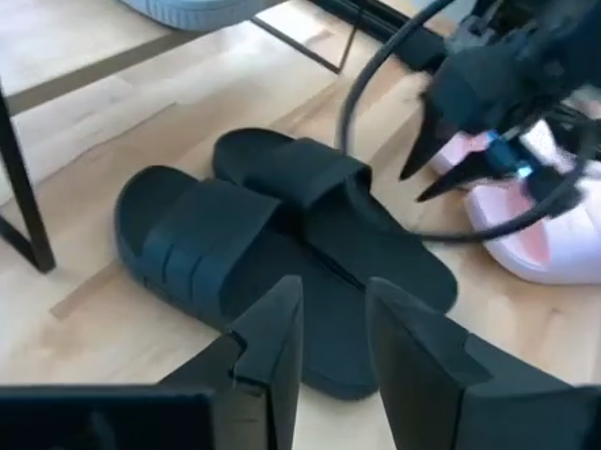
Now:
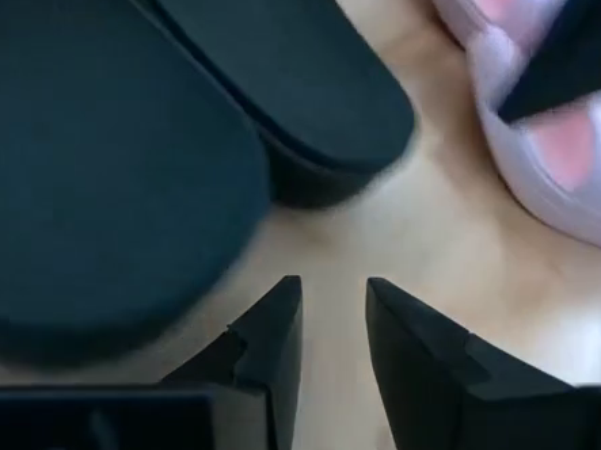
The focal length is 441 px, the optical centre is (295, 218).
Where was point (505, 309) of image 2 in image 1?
[518, 345]
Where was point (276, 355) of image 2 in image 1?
on the gripper
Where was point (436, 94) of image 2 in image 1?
[453, 231]
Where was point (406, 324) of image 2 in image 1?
on the gripper
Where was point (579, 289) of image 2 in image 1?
[579, 317]
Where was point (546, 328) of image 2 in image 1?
[550, 349]
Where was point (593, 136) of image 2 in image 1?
[547, 233]
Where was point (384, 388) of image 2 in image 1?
on the gripper
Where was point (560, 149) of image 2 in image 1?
[533, 243]
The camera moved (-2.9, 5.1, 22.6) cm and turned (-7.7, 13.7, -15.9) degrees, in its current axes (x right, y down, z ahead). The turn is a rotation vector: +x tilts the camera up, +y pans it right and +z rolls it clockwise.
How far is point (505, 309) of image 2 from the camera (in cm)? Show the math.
Match in image 1: (518, 345)
Lens distortion: small
Without the rotation = (518, 345) rotated by (7.7, -13.7, 15.9) degrees = (364, 312)
Disparity in x = 364 - 505 = -141 px
Pixels from centre = 364 - 295 = 69 px
Depth = (focal length · move right - pixels from centre · move ahead) / disparity = (441 · (-2.9) - 69 · 22.6) / (-141) = (-1278.9 - 1559.4) / (-141) = -2838.3 / (-141) = 20.1 cm
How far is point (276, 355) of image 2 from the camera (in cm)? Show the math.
Match in image 1: it moves with the camera, so can't triangulate
Depth ≈ 6.6 cm
